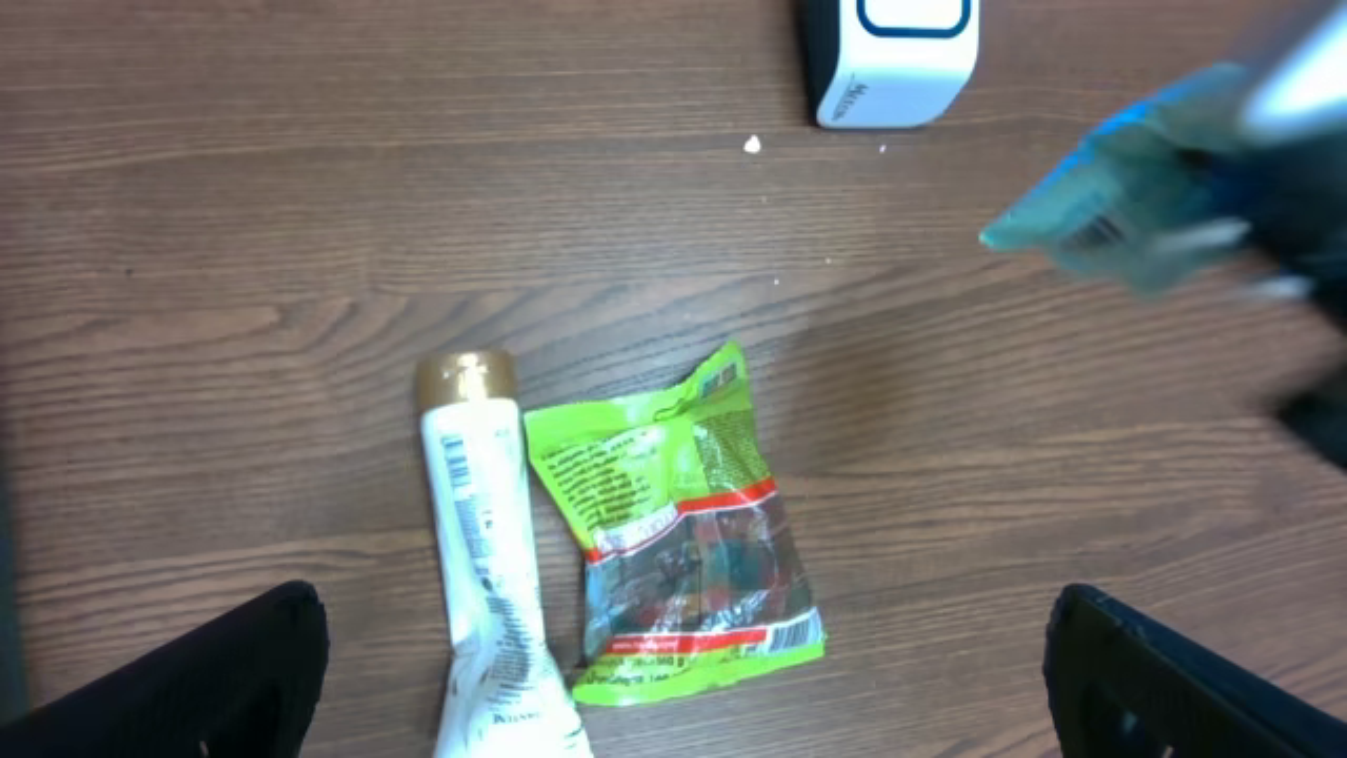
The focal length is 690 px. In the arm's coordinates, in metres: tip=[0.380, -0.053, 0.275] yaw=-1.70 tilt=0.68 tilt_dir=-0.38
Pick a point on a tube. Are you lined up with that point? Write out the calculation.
Tube: at (512, 716)
Spot straight below the gripper: (567, 542)
Offset right in the picture: about -0.024 m
Offset up in the picture: about -0.075 m
Picture right, in the arm's axes = (cos(yaw), sin(yaw)) = (cos(-1.70), sin(-1.70)) = (-0.129, -0.992)
Picture up, in the arm's axes = (-sin(yaw), cos(yaw)) = (0.992, -0.129)
Move = offset right * picture right + offset up * picture up = -0.024 * (-0.129, -0.992) + (-0.075) * (0.992, -0.129) = (-0.071, 0.033) m
Target = tip + move = (0.380, -0.053) + (-0.071, 0.033) = (0.309, -0.020) m
Length of the move = sqrt((-0.071)^2 + 0.033^2) = 0.078 m
Lined up (within 0.02 m)? 0.078 >= 0.02, so no
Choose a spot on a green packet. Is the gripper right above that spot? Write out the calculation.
Green packet: at (704, 620)
Spot straight below the gripper: (567, 542)
Offset right in the picture: about 0.067 m
Offset up in the picture: about -0.036 m
Picture right, in the arm's axes = (cos(yaw), sin(yaw)) = (cos(-1.70), sin(-1.70)) = (-0.129, -0.992)
Picture up, in the arm's axes = (-sin(yaw), cos(yaw)) = (0.992, -0.129)
Move = offset right * picture right + offset up * picture up = 0.067 * (-0.129, -0.992) + (-0.036) * (0.992, -0.129) = (-0.044, -0.062) m
Target = tip + move = (0.380, -0.053) + (-0.044, -0.062) = (0.336, -0.115) m
Length of the move = sqrt((-0.044)^2 + (-0.062)^2) = 0.076 m
Lined up (within 0.02 m)? 0.076 >= 0.02, so no
